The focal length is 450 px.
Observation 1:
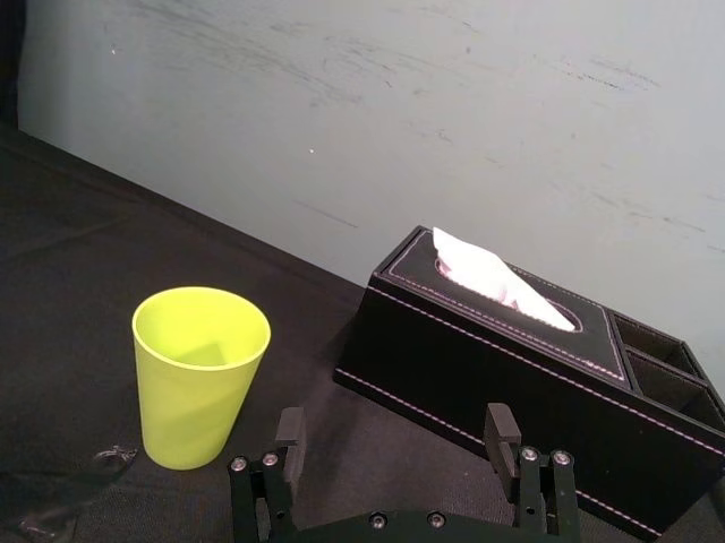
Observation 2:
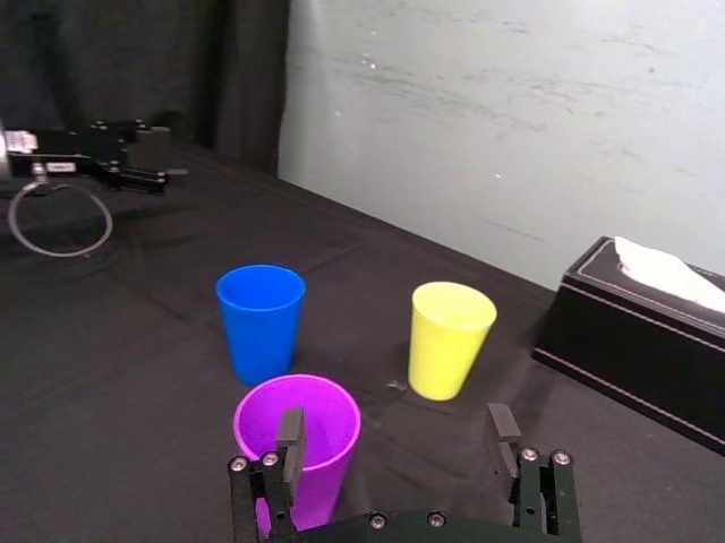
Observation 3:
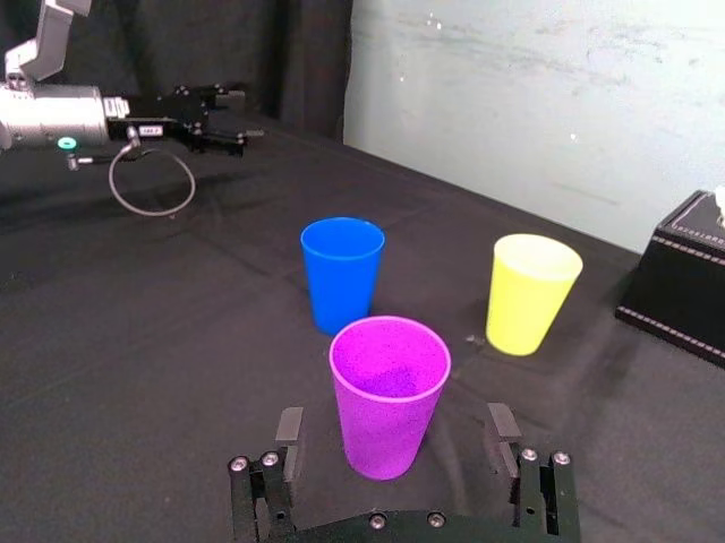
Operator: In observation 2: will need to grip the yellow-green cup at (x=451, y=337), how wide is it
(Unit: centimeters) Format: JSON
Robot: {"value_cm": 5.5}
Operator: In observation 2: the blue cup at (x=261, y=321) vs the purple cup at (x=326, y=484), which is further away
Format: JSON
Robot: {"value": "blue cup"}
